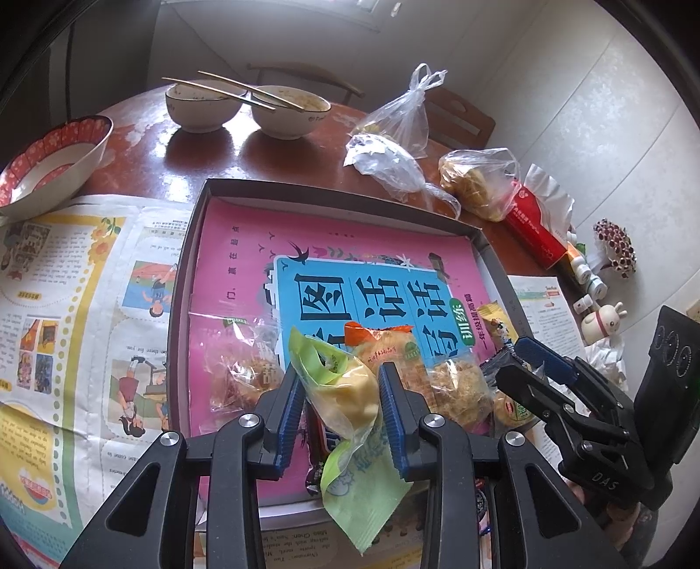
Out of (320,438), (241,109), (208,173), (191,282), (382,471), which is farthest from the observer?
(241,109)

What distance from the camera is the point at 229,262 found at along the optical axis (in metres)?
0.178

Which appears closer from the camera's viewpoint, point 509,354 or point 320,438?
point 320,438

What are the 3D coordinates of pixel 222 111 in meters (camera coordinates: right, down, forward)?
(-0.151, -0.233, 0.249)

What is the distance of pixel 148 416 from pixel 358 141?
37.0cm

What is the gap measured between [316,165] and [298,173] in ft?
0.124

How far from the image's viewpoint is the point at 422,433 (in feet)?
0.244

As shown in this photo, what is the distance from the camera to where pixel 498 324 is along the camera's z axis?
0.213 metres

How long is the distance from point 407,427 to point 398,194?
303 millimetres

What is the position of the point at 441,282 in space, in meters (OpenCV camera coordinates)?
(0.096, -0.017, 0.256)

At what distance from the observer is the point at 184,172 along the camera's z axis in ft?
0.742

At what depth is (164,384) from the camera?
0.431ft

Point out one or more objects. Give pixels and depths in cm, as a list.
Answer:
- orange-ended rice cracker packet [385, 350]: 15.8 cm
- yellow-green soft pastry packet [346, 394]: 10.5 cm

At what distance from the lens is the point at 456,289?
260 millimetres

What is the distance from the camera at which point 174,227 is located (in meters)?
0.188

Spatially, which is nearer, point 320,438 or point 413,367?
point 320,438

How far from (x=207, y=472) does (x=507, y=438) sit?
9.0cm

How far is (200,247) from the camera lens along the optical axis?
16.9 centimetres
